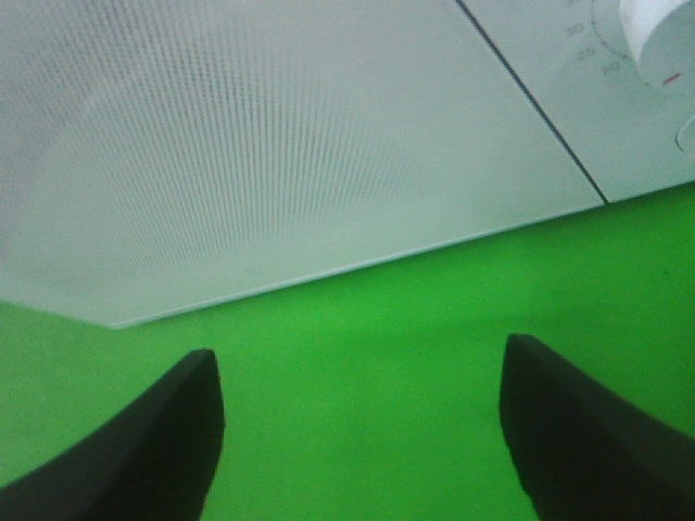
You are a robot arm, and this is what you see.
Is point (568,258) set back farther from the camera than the microwave dial at (657,26)?
A. Yes
B. No
A
Which one is closer to the lens, point (570,329) or point (374,70), in this image?
A. point (374,70)
B. point (570,329)
A
How far off is the microwave dial at (657,26) from point (353,65)?
A. 146mm
B. 67mm
B
For the log: distance between point (450,291) and point (570,329)?
A. 102mm
B. 59mm
B
Report the depth value at point (539,130).
A. 96mm
B. 156mm
B
How far back from the lens is point (674,274)?
A. 82mm
B. 210mm
C. 131mm
B
How far would I have to move to get from point (674,274) to point (539,130) in a straight line?
A. 54mm
B. 99mm
C. 16mm
D. 29mm
B
